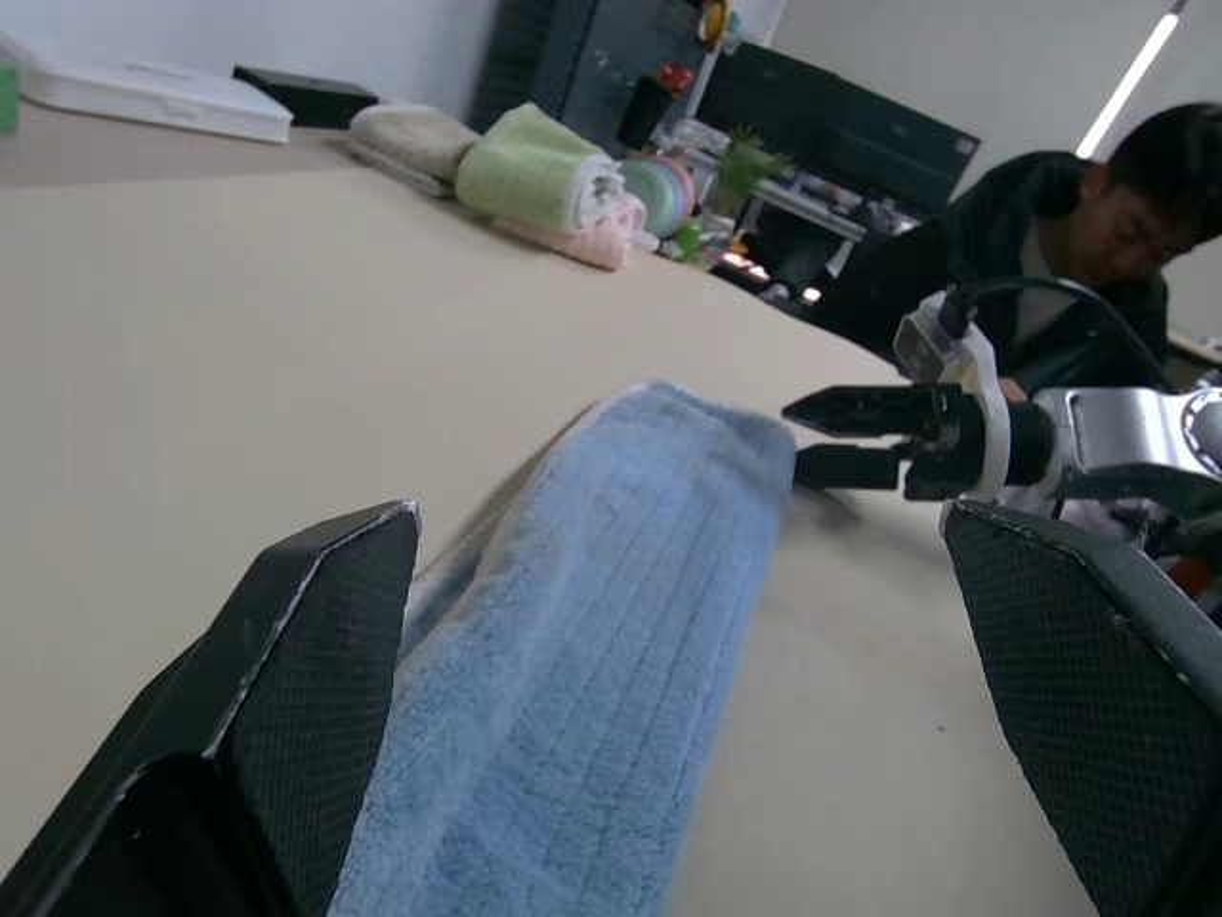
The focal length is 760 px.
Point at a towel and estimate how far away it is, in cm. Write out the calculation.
Pixel: (531, 172)
Opposite edges: (480, 141), (598, 219)
Span in the image = sqrt((598 - 480)**2 + (219 - 141)**2) = 141 px
True span ~ 12.3 cm
Distance = focal length * true span / span in the image = 760 * 12.3 / 141 = 66.3 cm
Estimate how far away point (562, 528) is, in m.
0.294
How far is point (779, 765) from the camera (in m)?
0.244
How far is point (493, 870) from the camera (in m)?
0.166
